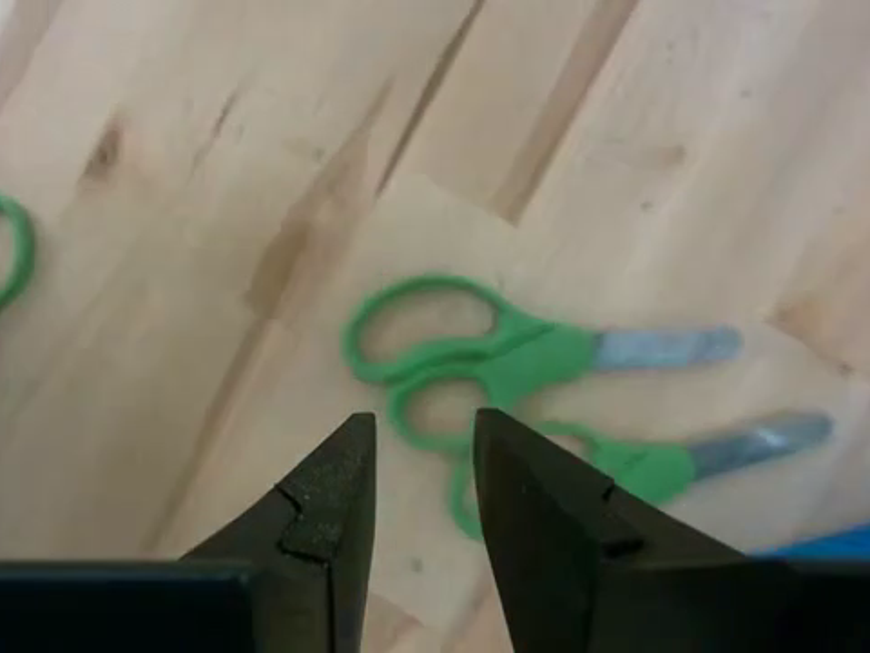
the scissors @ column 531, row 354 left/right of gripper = right
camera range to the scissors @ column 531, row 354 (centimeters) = 18.9
